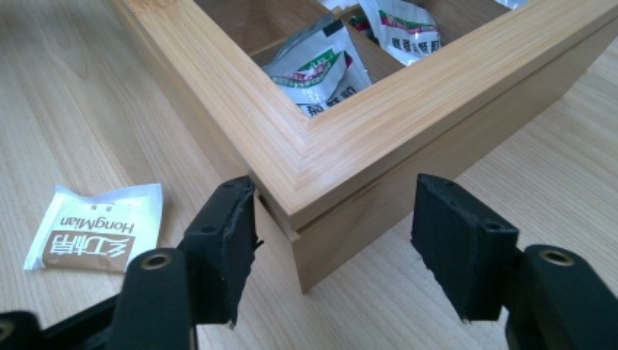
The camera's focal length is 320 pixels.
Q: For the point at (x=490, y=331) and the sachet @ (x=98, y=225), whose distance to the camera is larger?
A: The sachet @ (x=98, y=225)
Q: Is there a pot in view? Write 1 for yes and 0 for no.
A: 0
